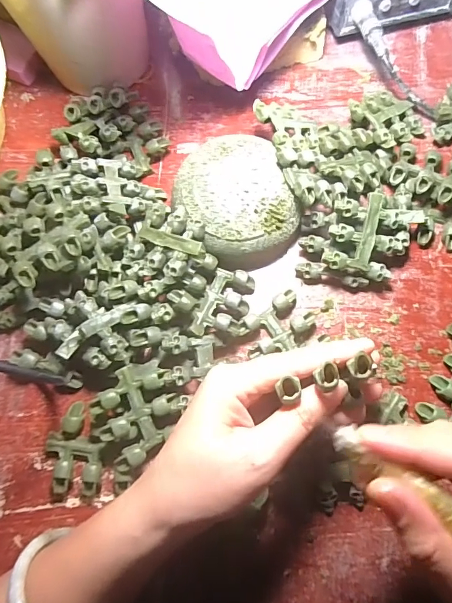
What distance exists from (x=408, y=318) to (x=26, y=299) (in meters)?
0.297

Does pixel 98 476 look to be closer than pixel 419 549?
No

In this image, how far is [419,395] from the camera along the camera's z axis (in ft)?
0.989

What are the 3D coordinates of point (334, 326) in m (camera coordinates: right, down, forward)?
(0.085, 0.018, 0.317)

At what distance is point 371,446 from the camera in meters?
0.190

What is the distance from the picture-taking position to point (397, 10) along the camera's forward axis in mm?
348

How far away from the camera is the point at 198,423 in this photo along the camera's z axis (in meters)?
0.223

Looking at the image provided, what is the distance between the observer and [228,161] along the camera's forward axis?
0.314 meters

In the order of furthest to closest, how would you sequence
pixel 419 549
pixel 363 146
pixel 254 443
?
pixel 363 146 > pixel 254 443 > pixel 419 549

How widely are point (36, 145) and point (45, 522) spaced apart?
12.04 inches

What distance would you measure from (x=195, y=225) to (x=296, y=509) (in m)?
0.210

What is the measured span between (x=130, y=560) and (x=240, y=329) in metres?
0.152

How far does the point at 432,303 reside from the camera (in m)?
0.316

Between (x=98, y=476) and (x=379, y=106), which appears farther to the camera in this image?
(x=379, y=106)

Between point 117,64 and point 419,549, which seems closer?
point 419,549

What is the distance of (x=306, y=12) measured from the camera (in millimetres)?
313

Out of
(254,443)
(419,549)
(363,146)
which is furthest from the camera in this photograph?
(363,146)

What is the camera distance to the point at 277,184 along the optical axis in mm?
306

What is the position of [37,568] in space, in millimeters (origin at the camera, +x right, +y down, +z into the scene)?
(-102, 143, 239)

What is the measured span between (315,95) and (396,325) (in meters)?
0.223

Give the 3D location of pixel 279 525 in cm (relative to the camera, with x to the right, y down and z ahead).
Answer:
(3.7, 15.0, 29.0)

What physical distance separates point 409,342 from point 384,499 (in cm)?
16.1

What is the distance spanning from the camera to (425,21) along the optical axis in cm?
36.9
